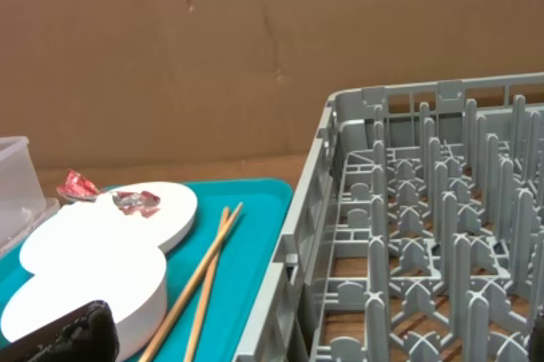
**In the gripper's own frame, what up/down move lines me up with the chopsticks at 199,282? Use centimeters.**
down 18.9

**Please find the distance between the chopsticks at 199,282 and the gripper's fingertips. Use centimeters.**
32.8

